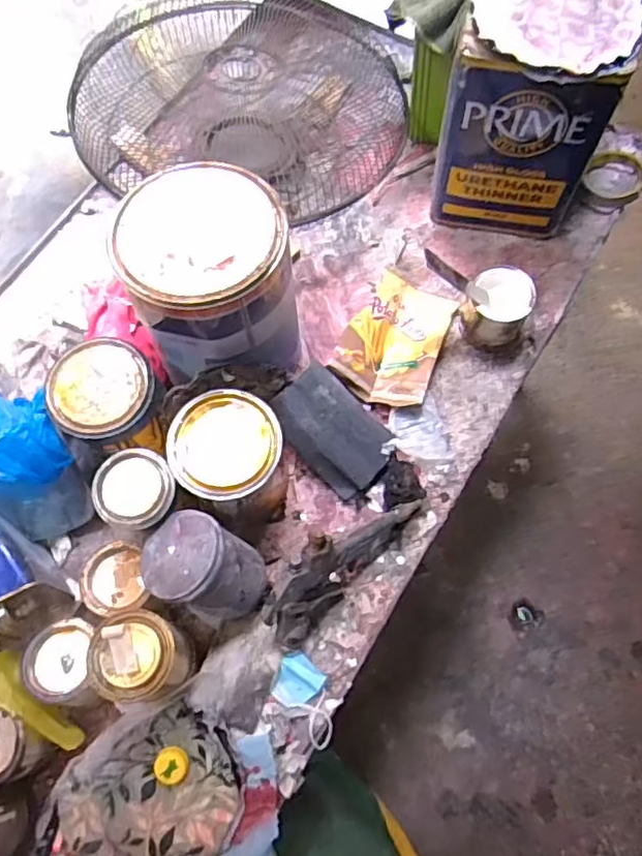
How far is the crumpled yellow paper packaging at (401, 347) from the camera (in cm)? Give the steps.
Opposite edges: (420, 289), (365, 401)
Actual span ~ 14.6 cm
Span in the image = sqrt((420 - 365)**2 + (401 - 289)**2) = 125 px
Focal length ~ 620 px
Depth = focal length * actual span / span in the image = 620 * 14.6 / 125 = 72.4 cm
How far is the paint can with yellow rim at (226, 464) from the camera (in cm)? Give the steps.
Opposite edges: (243, 390), (243, 537)
Actual span ~ 14.9 cm
Span in the image = 537 - 390 = 147 px
Depth = focal length * actual span / span in the image = 620 * 14.9 / 147 = 62.8 cm
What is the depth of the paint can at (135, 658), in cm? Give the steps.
Opposite edges: (87, 660), (194, 660)
Actual span ~ 9.6 cm
Span in the image = 194 - 87 = 107 px
Depth = focal length * actual span / span in the image = 620 * 9.6 / 107 = 55.6 cm
